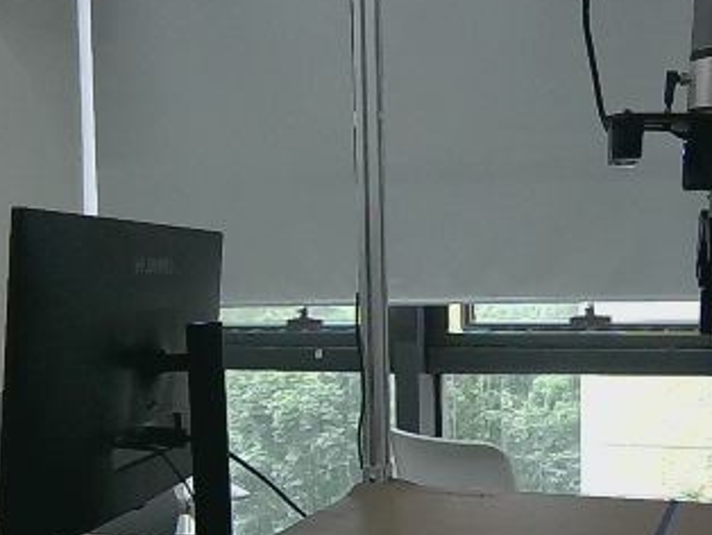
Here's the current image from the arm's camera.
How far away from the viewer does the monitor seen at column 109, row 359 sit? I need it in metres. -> 1.102
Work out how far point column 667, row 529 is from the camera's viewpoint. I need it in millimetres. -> 1113
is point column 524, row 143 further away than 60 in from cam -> yes
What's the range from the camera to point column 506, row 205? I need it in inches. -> 99.0
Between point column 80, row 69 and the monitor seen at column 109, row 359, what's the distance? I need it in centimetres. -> 190.5
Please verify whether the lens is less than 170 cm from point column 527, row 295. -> no
